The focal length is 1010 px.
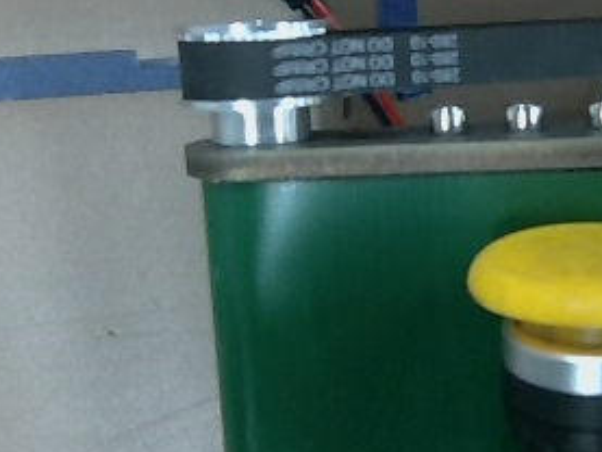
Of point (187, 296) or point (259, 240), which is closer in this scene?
point (259, 240)

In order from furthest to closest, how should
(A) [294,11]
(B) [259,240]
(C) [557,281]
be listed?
(A) [294,11] → (B) [259,240] → (C) [557,281]

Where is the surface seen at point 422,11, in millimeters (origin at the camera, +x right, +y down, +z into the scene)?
(29, -51, 236)

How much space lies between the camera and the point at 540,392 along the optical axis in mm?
162

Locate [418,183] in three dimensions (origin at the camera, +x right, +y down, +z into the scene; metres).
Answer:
(0.020, -0.007, 0.172)

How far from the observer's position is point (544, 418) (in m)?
0.162

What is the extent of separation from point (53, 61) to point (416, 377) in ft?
0.404

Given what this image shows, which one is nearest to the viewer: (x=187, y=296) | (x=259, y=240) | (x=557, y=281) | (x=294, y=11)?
(x=557, y=281)

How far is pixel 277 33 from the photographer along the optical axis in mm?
171

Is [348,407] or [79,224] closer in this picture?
[348,407]

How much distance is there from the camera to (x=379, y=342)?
7.09 inches

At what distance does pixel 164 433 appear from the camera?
0.882ft

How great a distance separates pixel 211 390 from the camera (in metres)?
0.265

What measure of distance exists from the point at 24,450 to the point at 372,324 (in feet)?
0.432

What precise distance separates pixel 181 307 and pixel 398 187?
0.103m

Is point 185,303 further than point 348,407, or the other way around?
point 185,303

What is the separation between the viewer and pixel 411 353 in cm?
18.0

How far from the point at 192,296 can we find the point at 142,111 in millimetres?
47

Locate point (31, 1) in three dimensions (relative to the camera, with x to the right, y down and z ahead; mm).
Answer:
(-62, -53, 246)

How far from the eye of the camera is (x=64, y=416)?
27.1cm

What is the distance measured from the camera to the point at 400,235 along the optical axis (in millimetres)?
175

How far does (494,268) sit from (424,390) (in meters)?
0.028
